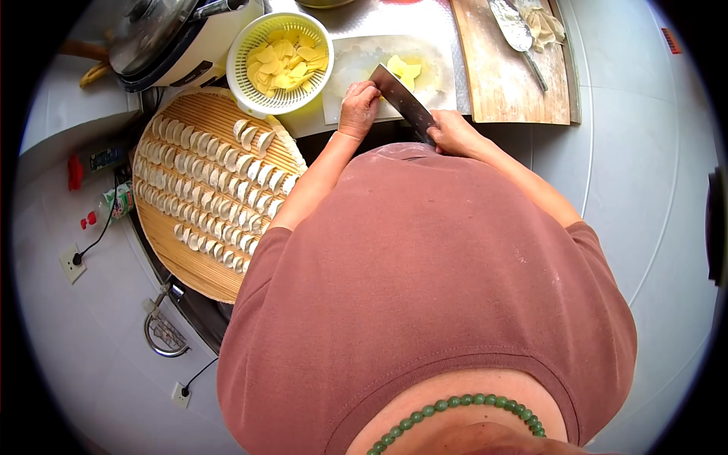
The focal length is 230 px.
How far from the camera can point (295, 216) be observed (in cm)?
33.0

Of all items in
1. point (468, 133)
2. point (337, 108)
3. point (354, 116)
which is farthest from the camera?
point (337, 108)

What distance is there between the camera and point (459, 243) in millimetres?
171

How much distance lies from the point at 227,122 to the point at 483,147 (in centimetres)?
50.7

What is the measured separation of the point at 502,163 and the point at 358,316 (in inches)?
11.98

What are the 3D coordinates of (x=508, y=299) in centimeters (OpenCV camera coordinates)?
(9.5, 5.0, 13.4)

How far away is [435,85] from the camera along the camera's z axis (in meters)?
0.423

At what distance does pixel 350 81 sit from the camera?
1.382 feet

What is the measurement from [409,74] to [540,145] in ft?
1.939

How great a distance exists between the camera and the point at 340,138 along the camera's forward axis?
16.17 inches

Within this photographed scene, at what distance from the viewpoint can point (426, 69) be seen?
408 mm

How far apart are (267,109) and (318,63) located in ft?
0.463

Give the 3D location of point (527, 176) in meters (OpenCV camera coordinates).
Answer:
(0.242, -0.078, 0.293)

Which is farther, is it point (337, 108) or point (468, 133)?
point (337, 108)

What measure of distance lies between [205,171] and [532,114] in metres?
0.811

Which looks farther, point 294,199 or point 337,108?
point 337,108

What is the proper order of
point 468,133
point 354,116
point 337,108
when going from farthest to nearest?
point 337,108 > point 354,116 > point 468,133

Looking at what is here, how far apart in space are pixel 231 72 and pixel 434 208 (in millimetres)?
445

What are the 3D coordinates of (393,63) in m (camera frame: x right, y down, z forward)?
(0.048, -0.338, 0.395)

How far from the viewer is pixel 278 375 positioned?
13.9 centimetres

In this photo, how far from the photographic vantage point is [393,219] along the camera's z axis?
197mm

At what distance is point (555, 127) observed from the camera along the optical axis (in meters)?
0.545
